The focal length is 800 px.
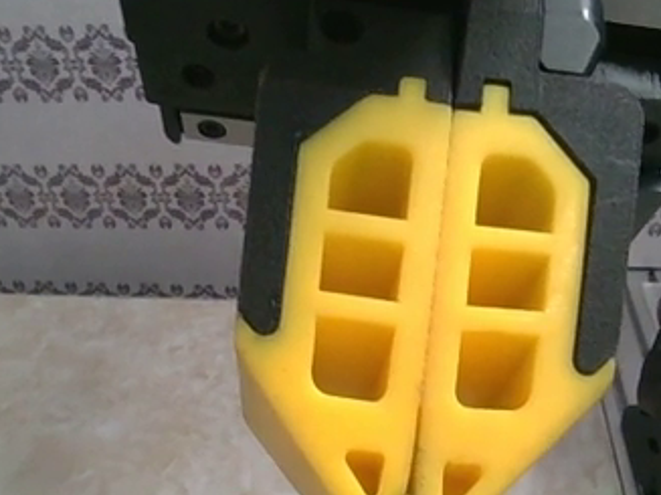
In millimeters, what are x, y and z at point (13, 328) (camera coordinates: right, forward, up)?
(-295, 738, -76)

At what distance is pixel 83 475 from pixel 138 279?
31.8cm

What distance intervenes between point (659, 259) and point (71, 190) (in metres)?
0.580

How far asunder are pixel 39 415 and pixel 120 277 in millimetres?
250

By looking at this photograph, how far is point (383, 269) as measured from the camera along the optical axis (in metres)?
0.109

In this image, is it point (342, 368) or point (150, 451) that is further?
point (150, 451)

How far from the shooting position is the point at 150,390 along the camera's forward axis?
0.645 metres

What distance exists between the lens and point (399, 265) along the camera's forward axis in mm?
107

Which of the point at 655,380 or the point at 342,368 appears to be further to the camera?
the point at 655,380

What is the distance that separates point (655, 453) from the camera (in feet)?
1.653

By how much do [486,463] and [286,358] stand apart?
1.16 inches

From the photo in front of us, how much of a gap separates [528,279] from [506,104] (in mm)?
24

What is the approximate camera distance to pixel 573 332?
0.343 ft

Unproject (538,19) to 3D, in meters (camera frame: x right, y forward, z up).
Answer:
(0.029, 0.112, 0.031)

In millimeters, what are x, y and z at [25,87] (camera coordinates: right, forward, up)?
(-285, 764, 148)

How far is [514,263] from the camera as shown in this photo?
0.107 metres

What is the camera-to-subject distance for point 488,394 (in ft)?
0.371

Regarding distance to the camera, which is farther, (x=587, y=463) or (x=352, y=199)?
(x=587, y=463)

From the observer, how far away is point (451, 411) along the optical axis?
0.102 metres

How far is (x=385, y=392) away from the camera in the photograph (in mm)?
103

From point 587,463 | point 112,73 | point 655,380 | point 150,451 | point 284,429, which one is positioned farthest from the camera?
point 112,73

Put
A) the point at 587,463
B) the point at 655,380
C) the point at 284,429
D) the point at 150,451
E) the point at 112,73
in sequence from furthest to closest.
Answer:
the point at 112,73 → the point at 150,451 → the point at 587,463 → the point at 655,380 → the point at 284,429

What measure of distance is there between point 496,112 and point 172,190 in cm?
70.8
